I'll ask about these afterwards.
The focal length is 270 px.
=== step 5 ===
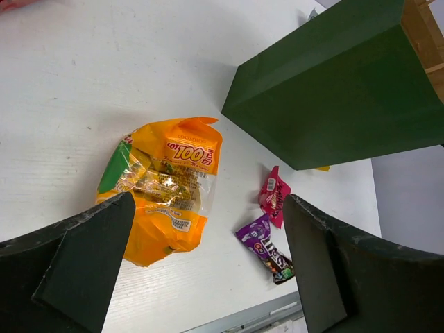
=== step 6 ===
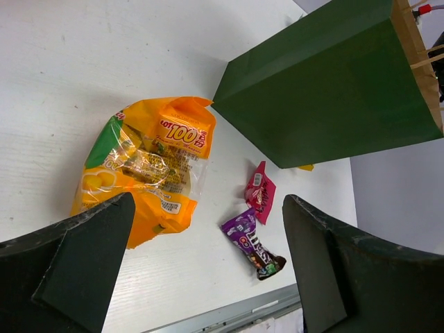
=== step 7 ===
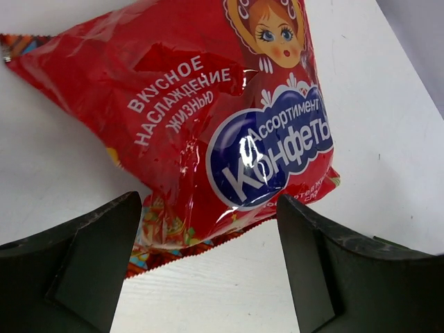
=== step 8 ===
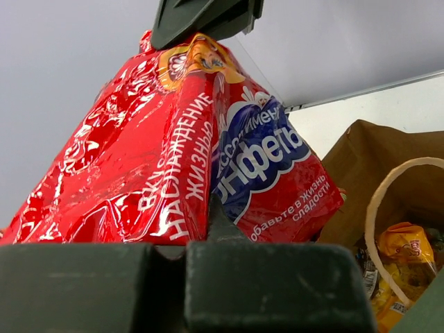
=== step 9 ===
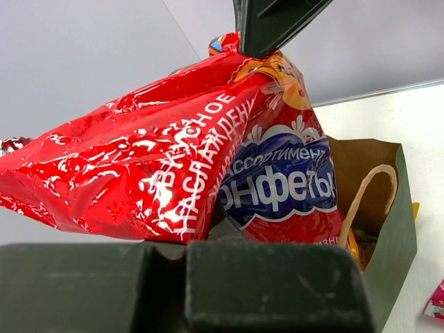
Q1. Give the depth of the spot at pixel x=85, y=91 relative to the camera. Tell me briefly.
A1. Roughly 0.494 metres.

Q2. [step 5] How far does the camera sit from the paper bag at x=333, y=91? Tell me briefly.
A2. 0.331 metres, roughly.

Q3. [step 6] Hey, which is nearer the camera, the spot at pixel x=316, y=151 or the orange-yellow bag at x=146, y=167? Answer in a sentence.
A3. The orange-yellow bag at x=146, y=167 is closer to the camera.

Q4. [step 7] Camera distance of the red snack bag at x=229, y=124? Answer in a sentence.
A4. It's 0.154 metres away.

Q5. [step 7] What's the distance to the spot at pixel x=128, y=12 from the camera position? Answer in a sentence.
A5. I'd estimate 0.145 metres.

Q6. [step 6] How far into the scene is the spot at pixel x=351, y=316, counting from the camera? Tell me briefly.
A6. Close to 0.074 metres.

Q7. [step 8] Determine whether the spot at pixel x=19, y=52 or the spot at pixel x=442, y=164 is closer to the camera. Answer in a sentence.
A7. That would be the spot at pixel x=442, y=164.

